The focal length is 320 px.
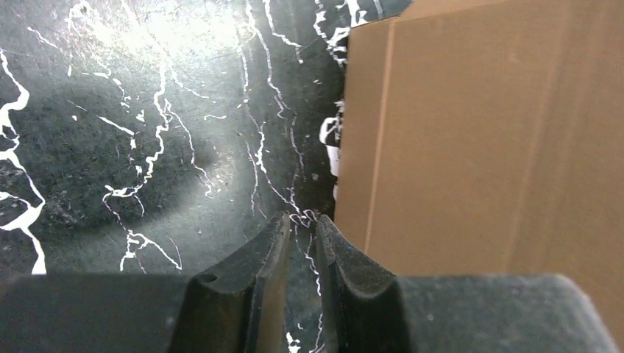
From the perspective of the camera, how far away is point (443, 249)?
0.536 ft

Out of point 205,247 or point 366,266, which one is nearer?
point 366,266

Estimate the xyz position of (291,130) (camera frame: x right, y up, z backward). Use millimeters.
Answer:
(-11, 34, -223)

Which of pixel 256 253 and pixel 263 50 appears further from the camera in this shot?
pixel 263 50

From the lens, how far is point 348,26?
0.746 feet

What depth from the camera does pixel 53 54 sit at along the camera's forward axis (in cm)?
14.6

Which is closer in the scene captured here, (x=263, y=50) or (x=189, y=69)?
(x=189, y=69)

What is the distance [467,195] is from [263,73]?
138mm

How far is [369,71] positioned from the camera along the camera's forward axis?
8.18 inches

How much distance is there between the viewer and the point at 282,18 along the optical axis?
0.200 meters

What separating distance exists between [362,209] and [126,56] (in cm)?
16.7

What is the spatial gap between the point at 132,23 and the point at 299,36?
98mm

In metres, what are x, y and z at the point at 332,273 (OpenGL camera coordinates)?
(0.007, -0.023, -0.079)

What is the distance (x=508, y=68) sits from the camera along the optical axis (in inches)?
5.09

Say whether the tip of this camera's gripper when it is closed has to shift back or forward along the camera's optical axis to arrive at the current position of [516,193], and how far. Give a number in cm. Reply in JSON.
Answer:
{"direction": "back", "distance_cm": 1.9}

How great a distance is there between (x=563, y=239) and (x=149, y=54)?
206 mm

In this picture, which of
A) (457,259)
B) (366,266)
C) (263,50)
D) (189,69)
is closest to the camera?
(366,266)

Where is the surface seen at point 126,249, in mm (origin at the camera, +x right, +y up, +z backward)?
(-104, -41, -184)

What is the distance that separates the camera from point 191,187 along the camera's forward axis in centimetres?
19.6

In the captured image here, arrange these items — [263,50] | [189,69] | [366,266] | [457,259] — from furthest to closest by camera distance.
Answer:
[263,50] > [189,69] > [457,259] > [366,266]

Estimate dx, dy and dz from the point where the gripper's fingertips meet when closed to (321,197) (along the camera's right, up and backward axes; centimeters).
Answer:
(1.4, 0.3, -10.3)

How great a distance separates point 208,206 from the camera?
205 mm

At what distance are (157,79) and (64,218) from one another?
3.45 inches

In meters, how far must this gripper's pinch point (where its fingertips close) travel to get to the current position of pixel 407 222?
0.070

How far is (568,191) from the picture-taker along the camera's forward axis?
11.5cm

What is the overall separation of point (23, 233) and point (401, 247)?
20.0 cm

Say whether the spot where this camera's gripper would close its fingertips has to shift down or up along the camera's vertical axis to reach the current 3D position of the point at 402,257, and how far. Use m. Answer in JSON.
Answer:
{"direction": "down", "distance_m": 0.029}
